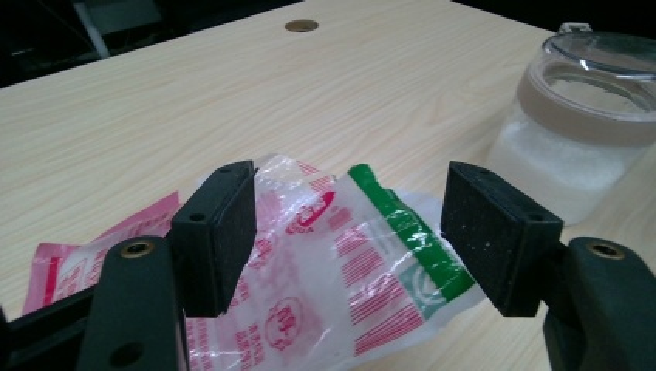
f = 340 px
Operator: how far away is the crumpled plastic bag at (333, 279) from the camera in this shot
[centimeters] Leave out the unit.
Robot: 13
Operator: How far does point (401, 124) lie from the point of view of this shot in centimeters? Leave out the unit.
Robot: 32
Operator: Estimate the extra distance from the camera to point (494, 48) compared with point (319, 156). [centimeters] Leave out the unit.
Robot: 14
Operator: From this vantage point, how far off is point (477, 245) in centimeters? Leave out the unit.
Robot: 9
